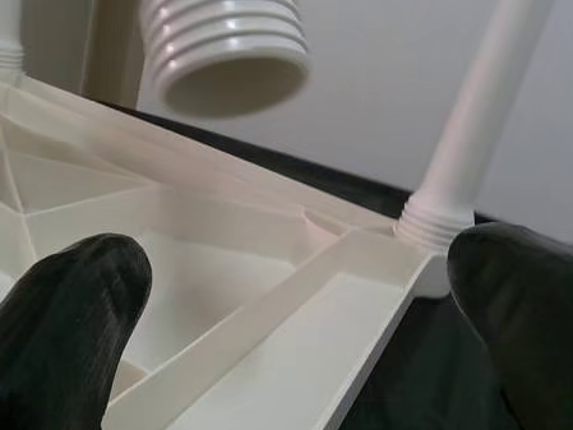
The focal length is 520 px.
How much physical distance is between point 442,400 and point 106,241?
217 millimetres

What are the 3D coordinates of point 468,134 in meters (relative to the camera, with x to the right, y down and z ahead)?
(0.113, -0.050, 0.319)

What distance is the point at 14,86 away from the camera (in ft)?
1.525

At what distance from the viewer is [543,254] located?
0.265 ft

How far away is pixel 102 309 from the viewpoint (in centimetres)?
7.7

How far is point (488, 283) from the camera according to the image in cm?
8.8

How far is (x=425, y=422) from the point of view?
9.39 inches

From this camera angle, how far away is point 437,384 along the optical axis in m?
0.267

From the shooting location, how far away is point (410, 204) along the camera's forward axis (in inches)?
12.62

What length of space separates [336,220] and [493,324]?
23.9cm

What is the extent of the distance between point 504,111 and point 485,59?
3.4cm

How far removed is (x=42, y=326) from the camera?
6.4 centimetres

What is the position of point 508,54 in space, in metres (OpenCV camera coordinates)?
(0.134, -0.097, 0.310)

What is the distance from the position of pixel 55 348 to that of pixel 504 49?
1.036 ft

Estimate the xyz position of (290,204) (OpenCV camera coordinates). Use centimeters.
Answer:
(0.3, -0.7, 33.0)

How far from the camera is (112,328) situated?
3.17 inches
